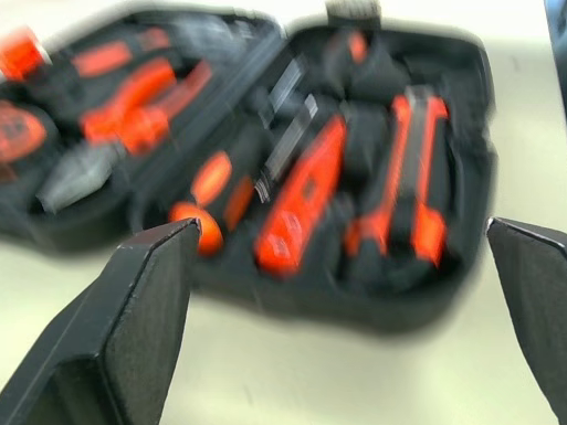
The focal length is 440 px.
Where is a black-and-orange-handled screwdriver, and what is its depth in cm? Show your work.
Location: (219, 198)
Endpoints: (201, 168), (248, 203)
Span in the image = sqrt((248 - 201)^2 + (203 - 168)^2) = 59 px
Real span ≈ 2.8 cm
Distance = focal length * real span / span in the image = 440 * 2.8 / 59 = 20.9 cm
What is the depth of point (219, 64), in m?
0.28
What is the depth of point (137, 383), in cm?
6.7
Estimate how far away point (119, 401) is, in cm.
6.3
